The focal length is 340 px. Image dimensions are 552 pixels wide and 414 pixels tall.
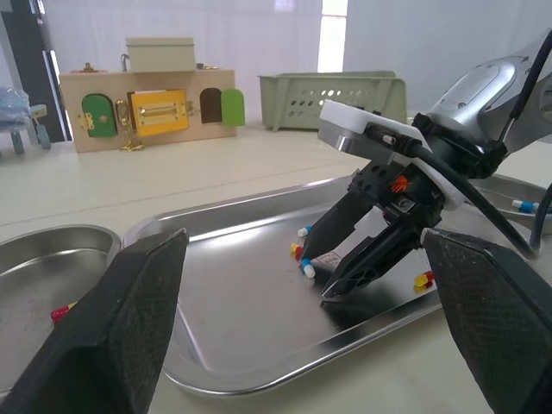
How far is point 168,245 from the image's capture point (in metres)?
0.08

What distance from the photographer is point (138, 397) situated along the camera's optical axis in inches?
2.53

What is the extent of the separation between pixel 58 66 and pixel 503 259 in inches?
40.15

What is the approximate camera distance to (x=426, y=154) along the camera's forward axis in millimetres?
191

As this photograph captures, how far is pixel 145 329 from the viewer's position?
6.9 cm

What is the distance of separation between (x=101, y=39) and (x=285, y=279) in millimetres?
882

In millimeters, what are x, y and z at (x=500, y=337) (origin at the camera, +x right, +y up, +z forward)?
(44, -26, 68)

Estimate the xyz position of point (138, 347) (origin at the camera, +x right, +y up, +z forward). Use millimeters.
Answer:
(-27, -27, 65)

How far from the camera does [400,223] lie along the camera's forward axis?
22.2 cm

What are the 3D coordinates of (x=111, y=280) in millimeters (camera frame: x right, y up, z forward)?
(-33, -15, 66)

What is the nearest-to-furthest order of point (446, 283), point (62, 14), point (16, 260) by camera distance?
1. point (446, 283)
2. point (16, 260)
3. point (62, 14)

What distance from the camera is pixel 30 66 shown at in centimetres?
76.6

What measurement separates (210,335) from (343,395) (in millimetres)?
85

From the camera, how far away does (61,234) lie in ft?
0.97

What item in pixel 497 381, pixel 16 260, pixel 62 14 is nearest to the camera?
pixel 497 381

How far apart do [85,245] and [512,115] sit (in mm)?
336

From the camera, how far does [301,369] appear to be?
160 millimetres

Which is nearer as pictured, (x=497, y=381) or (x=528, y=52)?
(x=497, y=381)

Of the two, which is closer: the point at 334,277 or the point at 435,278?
the point at 435,278

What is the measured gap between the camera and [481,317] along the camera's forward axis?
73mm

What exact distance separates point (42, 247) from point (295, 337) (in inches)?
9.15

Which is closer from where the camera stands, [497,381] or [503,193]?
[497,381]

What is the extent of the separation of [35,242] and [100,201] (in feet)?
0.41
